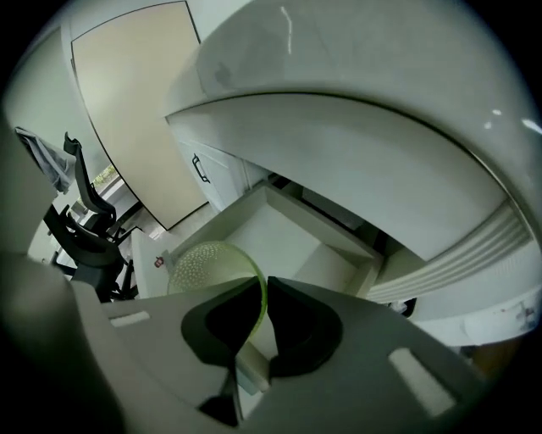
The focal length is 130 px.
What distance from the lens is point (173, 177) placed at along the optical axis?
0.827m

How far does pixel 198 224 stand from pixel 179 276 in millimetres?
1030

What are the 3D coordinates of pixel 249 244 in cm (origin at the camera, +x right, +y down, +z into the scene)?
(-3.9, 5.6, 24.3)

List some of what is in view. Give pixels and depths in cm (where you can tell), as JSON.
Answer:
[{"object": "drawer", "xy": [279, 228], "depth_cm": 24.9}, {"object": "beige panel", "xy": [140, 102]}]

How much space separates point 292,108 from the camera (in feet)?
0.294

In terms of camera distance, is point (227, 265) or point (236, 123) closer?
point (227, 265)

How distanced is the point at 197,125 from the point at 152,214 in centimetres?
101.1

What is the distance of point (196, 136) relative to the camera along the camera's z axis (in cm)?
28.8

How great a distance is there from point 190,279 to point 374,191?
0.642 ft

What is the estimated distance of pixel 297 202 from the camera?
22.0cm

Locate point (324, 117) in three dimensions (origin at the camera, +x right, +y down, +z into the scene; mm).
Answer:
(42, -74, 78)

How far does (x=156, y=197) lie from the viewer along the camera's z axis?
803 millimetres

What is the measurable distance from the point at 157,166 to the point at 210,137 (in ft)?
2.791

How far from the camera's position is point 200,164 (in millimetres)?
439

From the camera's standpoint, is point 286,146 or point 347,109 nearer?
point 347,109

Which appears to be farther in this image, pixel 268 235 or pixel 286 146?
pixel 268 235

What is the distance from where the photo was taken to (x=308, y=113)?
0.276 feet

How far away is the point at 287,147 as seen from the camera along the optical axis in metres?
0.124
